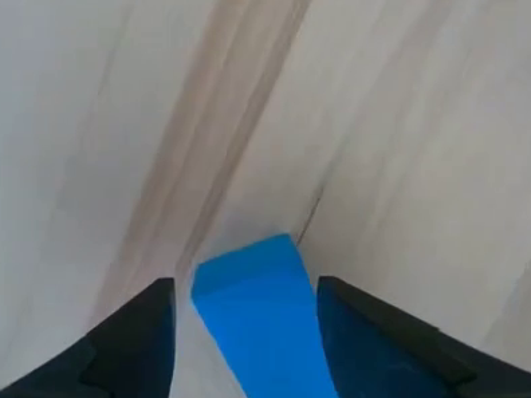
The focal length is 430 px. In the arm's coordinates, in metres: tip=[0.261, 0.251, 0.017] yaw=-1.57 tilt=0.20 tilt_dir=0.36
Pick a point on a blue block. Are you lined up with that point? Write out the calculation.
Blue block: at (266, 324)
Spot straight below the gripper: (245, 295)
Gap right in the picture: about 0.006 m
Gap up in the picture: about -0.008 m
Picture right, in the arm's axes = (cos(yaw), sin(yaw)) = (cos(-1.57), sin(-1.57)) = (0.001, -1.000)
Picture up, in the arm's axes = (-sin(yaw), cos(yaw)) = (1.000, 0.001)
Move = gap right * picture right + gap up * picture up = 0.006 * (0.001, -1.000) + (-0.008) * (1.000, 0.001) = (-0.008, -0.006) m
Target = tip + move = (0.261, 0.251) + (-0.008, -0.006) = (0.253, 0.245) m
Length of the move = sqrt((-0.008)^2 + (-0.006)^2) = 0.010 m
Lined up (within 0.02 m)? 0.010 < 0.02, so yes
